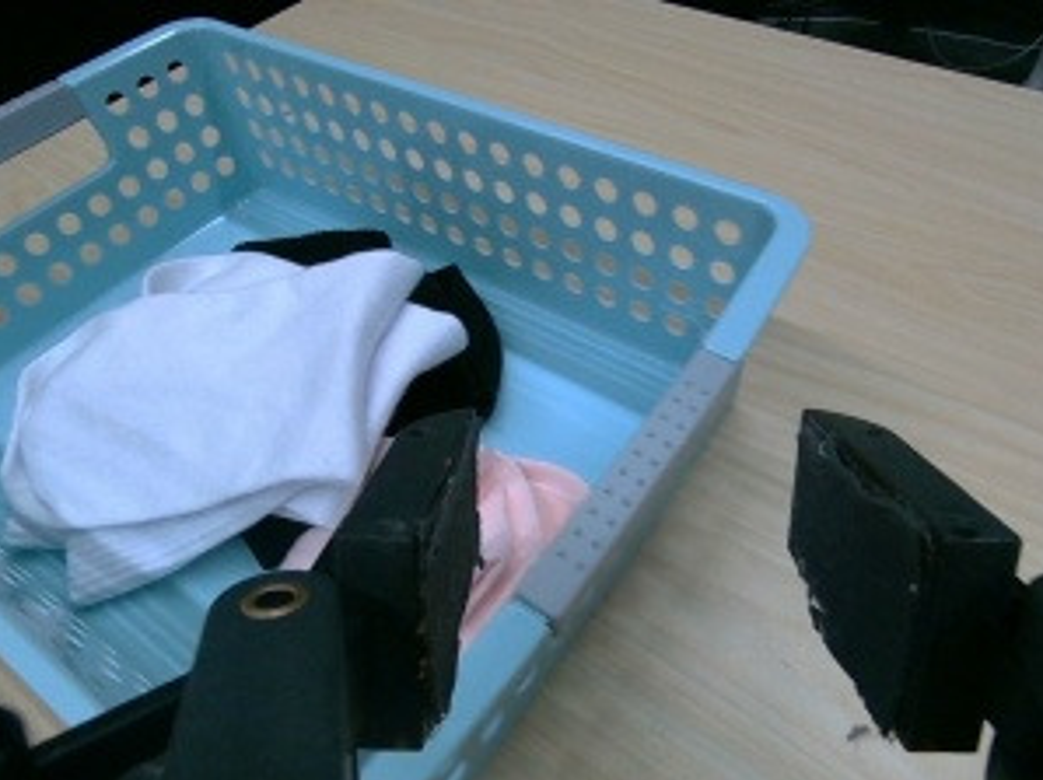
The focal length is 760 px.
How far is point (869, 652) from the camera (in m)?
0.080
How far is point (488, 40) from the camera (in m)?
0.470
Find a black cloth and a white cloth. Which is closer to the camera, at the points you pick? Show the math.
Black cloth: at (477, 355), depth: about 27.8 cm
White cloth: at (204, 403), depth: about 24.4 cm
Comparison: 24.4 < 27.8
Answer: white cloth
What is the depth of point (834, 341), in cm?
30.0
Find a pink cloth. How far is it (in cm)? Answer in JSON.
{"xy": [519, 508], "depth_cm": 23.6}
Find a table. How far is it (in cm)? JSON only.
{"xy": [950, 225], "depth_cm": 33.8}
